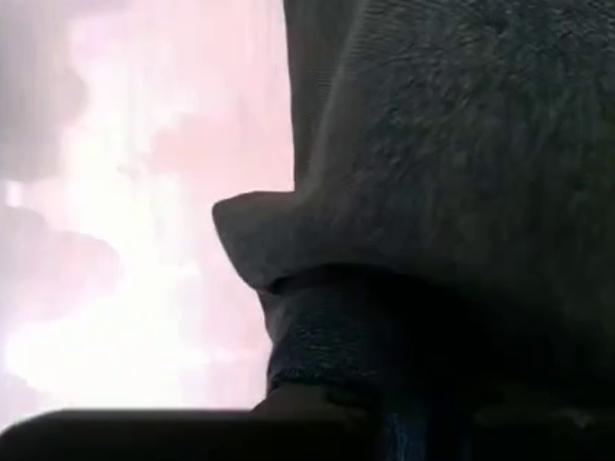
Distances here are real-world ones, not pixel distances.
Q: How far does point (206, 358) sit from point (318, 386)?
A: 6.1 inches
Q: Estimate depth: point (318, 386).
A: 2.5 inches
Q: Find the distance between point (67, 129) and the camera.
A: 10.4 inches
Q: point (206, 358) vs point (125, 126), which is further away
A: Point (125, 126)
Q: How far off is point (125, 126) from point (67, 129)?
A: 1.6 inches
Q: Quick one: depth of point (38, 132)?
A: 10.7 inches
Q: Could you tell me how far apart point (99, 383) and point (38, 132) really are?
A: 5.7 inches
